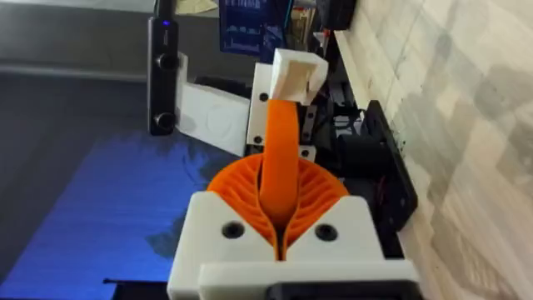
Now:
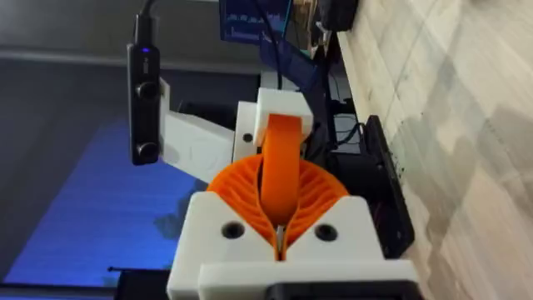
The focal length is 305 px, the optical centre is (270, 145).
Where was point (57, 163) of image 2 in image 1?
[53, 175]
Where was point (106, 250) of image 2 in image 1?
[101, 262]
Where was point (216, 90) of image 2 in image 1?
hidden
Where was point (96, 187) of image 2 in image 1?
[92, 199]
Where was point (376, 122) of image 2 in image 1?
[376, 106]
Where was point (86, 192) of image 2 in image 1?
[81, 203]
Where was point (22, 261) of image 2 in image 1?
[13, 274]
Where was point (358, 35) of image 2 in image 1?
[356, 32]
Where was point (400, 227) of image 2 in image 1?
[404, 196]
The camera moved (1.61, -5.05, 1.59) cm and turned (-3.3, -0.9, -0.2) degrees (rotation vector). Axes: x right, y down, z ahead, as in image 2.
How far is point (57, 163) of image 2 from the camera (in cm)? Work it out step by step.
Same point in image 1: (53, 175)
Lens distortion: small
Corrected for the turn = (53, 175) rotated by (3.3, 0.9, 0.2) degrees = (61, 156)
Parallax in y = 156 − 163 = -7 px, too small to triangulate
Estimated depth ≈ 232.3 cm
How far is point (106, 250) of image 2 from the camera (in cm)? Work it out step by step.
Same point in image 1: (101, 262)
Lens distortion: small
Corrected for the turn = (101, 262) rotated by (3.3, 0.9, 0.2) degrees = (110, 241)
Parallax in y = 241 − 250 = -9 px, too small to triangulate
Estimated depth ≈ 196.6 cm
